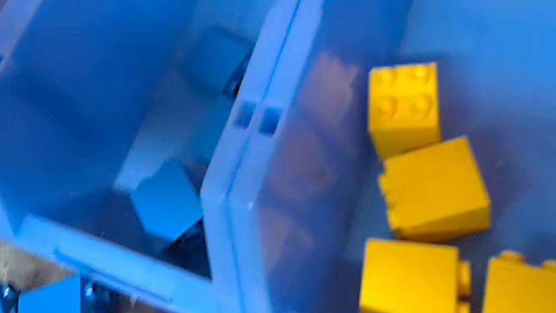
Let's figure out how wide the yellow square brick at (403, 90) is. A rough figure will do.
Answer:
3 centimetres
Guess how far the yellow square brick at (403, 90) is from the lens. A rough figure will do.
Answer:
27 centimetres
